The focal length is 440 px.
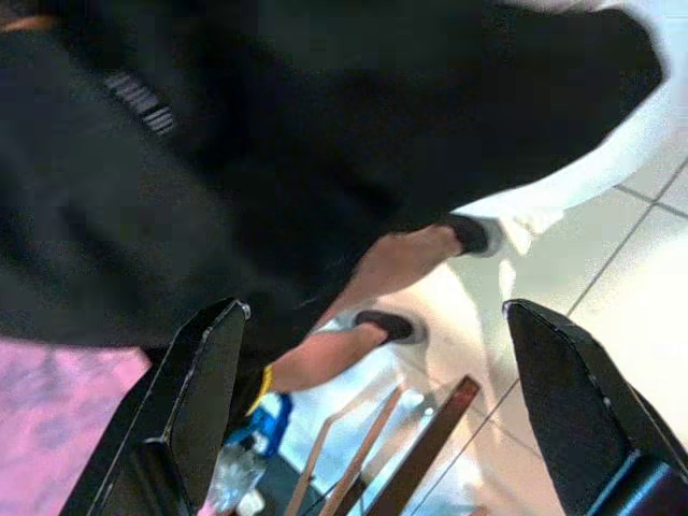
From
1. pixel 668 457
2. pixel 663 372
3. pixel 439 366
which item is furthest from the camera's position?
pixel 439 366

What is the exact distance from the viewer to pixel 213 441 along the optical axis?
0.09 metres

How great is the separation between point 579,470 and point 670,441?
1.9 centimetres

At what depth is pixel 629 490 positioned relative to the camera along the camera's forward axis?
0.07 metres

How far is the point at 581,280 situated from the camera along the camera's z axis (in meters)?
0.65

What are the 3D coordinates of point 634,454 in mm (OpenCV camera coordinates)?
(44, 30, 66)

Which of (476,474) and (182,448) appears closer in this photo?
(182,448)

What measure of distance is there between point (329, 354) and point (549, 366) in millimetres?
637

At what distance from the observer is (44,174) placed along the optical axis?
0.359ft

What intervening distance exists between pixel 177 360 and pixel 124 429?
0.051 ft

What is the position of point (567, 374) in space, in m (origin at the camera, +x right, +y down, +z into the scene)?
(0.044, 0.024, 0.086)

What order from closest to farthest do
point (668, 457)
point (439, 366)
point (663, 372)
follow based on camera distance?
point (668, 457) < point (663, 372) < point (439, 366)

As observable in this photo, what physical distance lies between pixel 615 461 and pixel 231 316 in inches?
3.19

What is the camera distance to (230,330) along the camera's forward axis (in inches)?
4.08

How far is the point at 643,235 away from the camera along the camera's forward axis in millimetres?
594

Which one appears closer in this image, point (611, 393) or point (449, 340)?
point (611, 393)

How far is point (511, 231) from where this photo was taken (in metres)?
0.70

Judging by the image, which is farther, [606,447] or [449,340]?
[449,340]

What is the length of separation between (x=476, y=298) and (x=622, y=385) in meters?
0.70

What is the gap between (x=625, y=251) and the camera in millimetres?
611

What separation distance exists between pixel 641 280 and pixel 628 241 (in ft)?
0.19

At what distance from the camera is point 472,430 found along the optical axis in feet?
2.77

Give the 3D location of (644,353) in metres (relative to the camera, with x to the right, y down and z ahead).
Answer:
(0.434, 0.142, 0.631)
